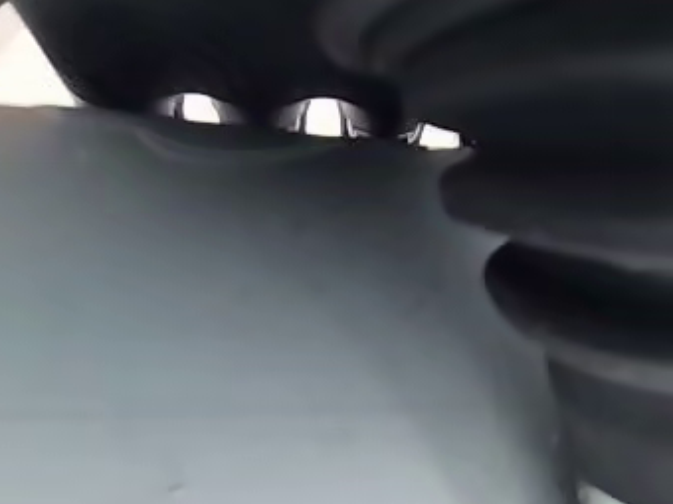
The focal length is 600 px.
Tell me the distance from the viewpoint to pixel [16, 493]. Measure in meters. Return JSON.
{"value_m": 0.063}
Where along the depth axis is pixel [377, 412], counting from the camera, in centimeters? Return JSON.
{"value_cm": 7.0}
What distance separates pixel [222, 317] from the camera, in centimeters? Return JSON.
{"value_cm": 7.4}
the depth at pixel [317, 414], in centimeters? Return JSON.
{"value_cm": 6.9}
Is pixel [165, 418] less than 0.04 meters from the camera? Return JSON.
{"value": false}
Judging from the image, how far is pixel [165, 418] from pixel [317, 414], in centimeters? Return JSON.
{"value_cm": 1.7}
